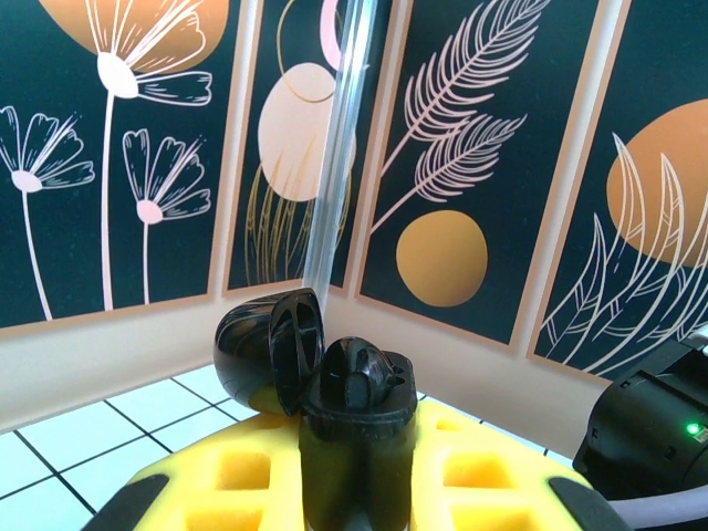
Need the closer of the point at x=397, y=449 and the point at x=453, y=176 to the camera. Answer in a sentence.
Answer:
The point at x=397, y=449 and the point at x=453, y=176 differ in depth, and the closer of them is the point at x=397, y=449.
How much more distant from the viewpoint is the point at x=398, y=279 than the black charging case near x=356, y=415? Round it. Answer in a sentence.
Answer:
Along the optical axis, the point at x=398, y=279 is offset behind the black charging case near x=356, y=415 by 79cm.
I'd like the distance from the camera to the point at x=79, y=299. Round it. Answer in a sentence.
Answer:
The scene depth at the point at x=79, y=299 is 55cm.
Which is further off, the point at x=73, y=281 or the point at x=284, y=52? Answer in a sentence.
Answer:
Given the point at x=73, y=281 and the point at x=284, y=52, the farther one from the lens is the point at x=284, y=52.
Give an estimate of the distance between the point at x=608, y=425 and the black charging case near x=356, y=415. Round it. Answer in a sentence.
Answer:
The 3D distance between the point at x=608, y=425 and the black charging case near x=356, y=415 comes to 20cm.
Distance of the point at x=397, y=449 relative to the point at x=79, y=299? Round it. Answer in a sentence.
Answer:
The estimated distance from the point at x=397, y=449 to the point at x=79, y=299 is 59cm.
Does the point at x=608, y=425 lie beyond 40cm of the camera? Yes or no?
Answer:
No.
